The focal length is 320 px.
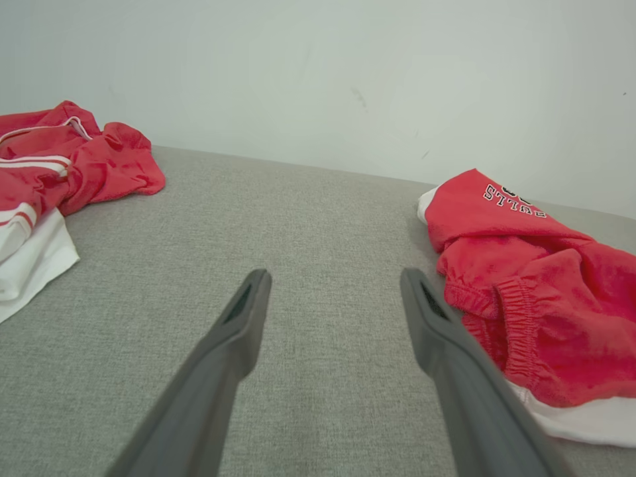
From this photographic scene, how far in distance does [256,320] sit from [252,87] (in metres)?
0.59

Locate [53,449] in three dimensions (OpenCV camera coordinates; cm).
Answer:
(-12.1, 9.7, 14.1)

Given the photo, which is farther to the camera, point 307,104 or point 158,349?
point 307,104

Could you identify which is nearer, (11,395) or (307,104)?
(11,395)

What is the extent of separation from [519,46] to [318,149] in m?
0.41

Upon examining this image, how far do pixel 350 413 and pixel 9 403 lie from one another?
17.2 centimetres

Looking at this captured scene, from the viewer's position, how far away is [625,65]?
0.61m

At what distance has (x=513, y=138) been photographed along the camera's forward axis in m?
0.67

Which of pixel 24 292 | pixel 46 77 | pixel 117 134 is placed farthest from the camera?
pixel 46 77

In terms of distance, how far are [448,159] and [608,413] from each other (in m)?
0.58

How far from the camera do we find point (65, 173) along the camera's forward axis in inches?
10.39

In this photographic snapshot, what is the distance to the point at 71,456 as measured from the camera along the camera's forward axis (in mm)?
140

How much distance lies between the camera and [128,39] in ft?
1.76

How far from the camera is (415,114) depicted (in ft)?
2.07

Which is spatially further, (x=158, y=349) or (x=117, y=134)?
(x=117, y=134)

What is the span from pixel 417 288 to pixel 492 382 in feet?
0.11

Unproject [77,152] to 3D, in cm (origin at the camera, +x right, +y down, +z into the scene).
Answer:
(-22.9, -8.2, 31.1)

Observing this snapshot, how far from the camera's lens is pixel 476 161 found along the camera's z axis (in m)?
0.68

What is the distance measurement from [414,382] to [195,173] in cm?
31.4

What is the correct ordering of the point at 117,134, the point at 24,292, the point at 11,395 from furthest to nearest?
the point at 117,134, the point at 24,292, the point at 11,395

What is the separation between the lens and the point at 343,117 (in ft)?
2.05

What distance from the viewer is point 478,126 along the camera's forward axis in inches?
25.58

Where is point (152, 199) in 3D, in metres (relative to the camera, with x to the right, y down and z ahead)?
(-0.155, -0.037, 0.308)
